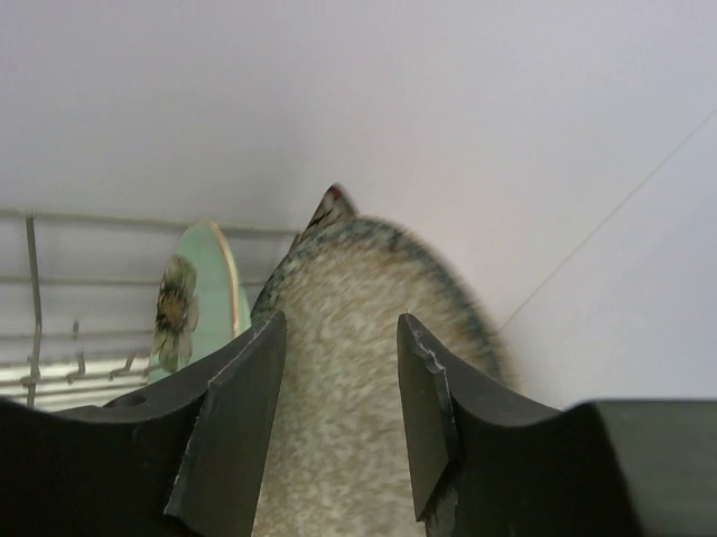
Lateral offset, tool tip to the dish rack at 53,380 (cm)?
Looks like 24 cm left.
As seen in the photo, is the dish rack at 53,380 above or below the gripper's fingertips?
In the photo, the dish rack at 53,380 is below the gripper's fingertips.
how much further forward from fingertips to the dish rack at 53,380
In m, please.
0.07 m or so.
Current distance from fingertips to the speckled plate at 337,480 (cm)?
That's about 14 cm.
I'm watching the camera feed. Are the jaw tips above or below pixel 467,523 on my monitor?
The jaw tips appear above pixel 467,523 in the photo.
